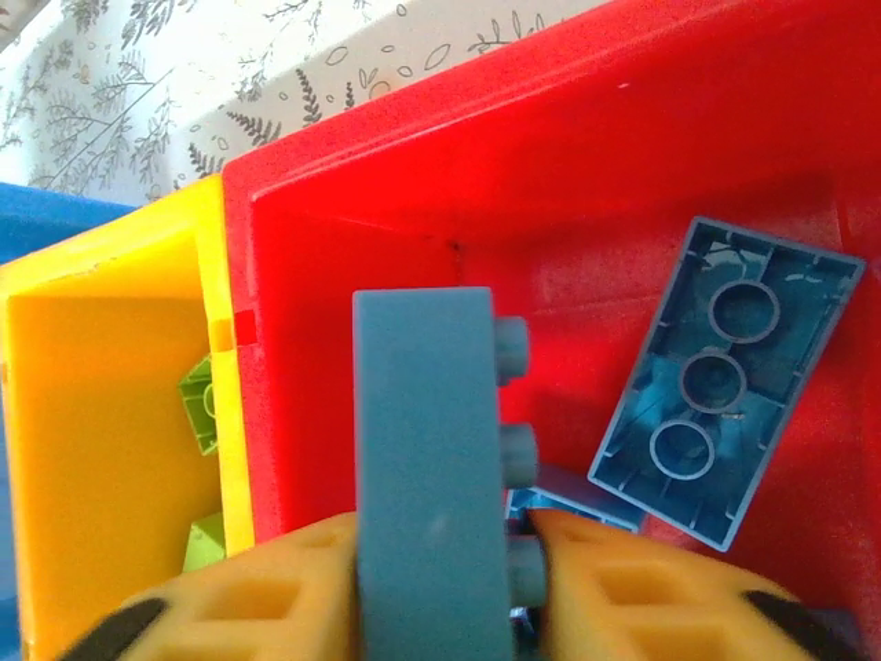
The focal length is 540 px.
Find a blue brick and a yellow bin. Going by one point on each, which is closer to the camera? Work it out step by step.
Blue brick: pixel (420, 455), depth ≈ 7.3 cm
Yellow bin: pixel (97, 413), depth ≈ 18.6 cm
Comparison: 7.3 < 18.6
Closer: blue brick
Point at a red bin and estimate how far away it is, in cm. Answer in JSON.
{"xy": [551, 165], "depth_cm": 10.1}
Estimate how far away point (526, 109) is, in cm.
7.9
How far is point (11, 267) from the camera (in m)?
0.165
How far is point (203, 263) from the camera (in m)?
0.115
